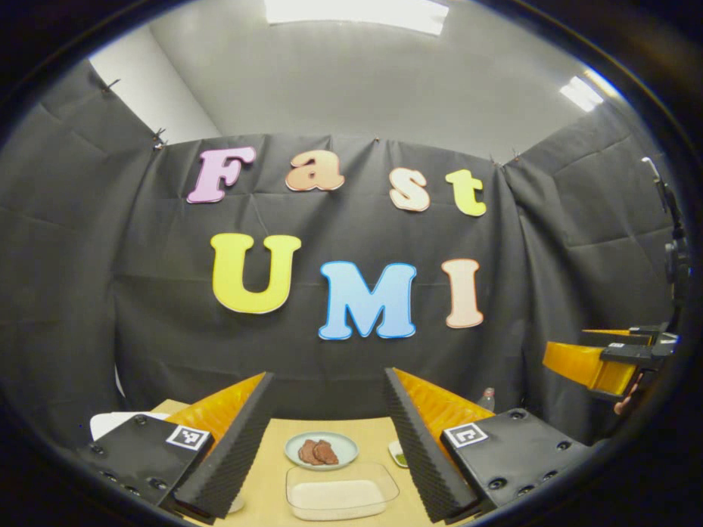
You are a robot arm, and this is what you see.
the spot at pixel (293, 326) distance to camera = 32.0 in
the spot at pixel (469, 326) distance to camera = 34.4 in
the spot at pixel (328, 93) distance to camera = 66.8 in
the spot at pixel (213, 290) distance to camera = 30.9 in
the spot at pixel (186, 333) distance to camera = 28.6 in
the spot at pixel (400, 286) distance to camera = 34.8 in
